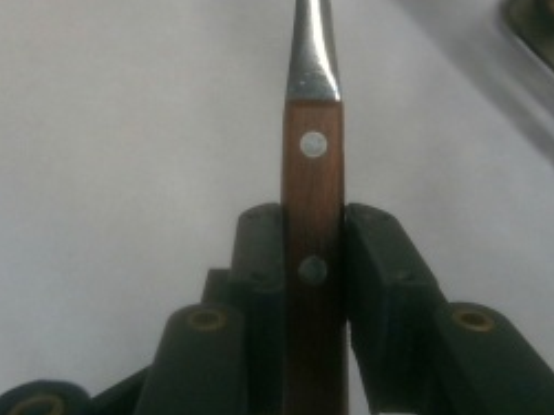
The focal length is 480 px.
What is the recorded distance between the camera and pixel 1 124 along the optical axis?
0.17 m

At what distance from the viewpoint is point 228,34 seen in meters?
0.17

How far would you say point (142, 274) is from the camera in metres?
0.16

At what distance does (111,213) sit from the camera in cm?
16.5

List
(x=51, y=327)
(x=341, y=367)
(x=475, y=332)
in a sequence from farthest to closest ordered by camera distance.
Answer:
(x=51, y=327)
(x=341, y=367)
(x=475, y=332)

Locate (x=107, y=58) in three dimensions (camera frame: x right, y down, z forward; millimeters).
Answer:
(-62, -54, 174)

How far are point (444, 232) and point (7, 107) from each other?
16.1cm

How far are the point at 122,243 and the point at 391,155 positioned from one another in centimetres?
9.7

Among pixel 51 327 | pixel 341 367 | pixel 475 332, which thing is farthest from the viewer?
pixel 51 327

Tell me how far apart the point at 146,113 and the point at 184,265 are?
2.20 inches

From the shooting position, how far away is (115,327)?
15.9cm

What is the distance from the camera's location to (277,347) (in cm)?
7.0

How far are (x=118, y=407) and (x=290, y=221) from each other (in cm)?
4.3

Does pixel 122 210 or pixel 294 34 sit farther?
pixel 122 210

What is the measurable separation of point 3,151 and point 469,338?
0.548ft

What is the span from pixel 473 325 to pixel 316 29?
0.194 ft

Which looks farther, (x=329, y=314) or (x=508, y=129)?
(x=508, y=129)

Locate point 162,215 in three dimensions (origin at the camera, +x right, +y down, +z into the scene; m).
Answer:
(-0.039, 0.003, 0.164)

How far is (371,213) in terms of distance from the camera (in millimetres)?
91

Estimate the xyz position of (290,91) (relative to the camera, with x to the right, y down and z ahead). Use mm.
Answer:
(2, -22, 91)

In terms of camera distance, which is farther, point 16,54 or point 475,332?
point 16,54

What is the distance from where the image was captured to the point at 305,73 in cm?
9.0

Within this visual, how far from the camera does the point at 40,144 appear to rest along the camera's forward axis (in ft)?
0.56
